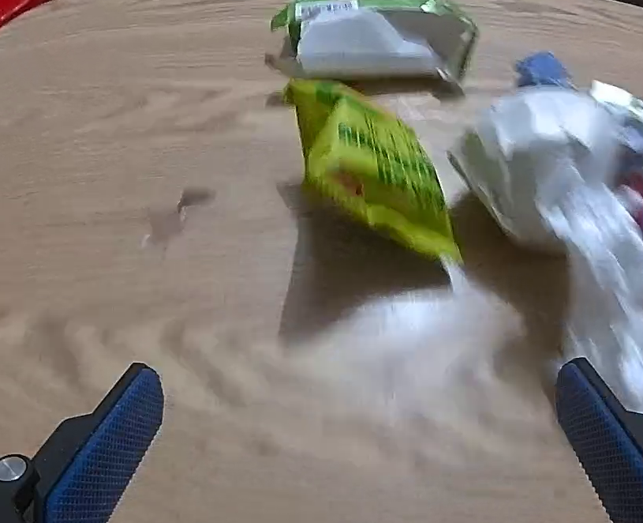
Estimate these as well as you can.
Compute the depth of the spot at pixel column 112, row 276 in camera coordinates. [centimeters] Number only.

21.8

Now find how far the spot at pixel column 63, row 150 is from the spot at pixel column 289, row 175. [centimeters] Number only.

14.9

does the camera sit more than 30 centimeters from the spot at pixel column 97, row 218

No.

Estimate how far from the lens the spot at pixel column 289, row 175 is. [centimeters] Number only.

25.0

